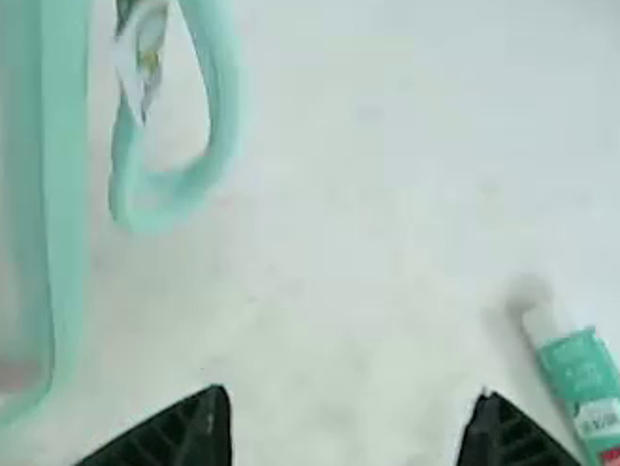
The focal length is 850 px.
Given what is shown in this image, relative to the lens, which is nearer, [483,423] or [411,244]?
[483,423]

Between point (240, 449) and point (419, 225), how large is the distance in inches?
3.93

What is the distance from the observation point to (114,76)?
28.9cm

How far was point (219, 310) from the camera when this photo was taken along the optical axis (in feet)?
0.860

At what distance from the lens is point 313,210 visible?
0.285 meters

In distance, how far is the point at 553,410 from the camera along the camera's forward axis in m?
0.278

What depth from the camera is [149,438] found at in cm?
11.7

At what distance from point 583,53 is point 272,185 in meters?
0.145

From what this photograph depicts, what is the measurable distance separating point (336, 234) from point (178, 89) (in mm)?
73

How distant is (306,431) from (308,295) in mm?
44

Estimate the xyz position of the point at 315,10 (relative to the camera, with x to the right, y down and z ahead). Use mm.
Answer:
(2, -82, 319)

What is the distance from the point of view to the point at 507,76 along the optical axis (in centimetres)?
33.0

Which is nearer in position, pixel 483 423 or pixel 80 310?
pixel 483 423

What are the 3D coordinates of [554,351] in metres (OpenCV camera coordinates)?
(0.080, 0.039, 0.278)

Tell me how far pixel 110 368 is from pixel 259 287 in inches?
2.09

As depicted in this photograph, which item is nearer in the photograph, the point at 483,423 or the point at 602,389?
the point at 483,423

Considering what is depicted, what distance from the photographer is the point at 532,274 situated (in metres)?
0.297

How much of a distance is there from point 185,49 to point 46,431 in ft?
0.458

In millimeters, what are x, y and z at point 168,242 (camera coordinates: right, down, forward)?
(-45, 3, 266)

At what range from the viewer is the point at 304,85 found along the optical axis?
304mm

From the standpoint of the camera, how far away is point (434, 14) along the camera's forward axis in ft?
1.092
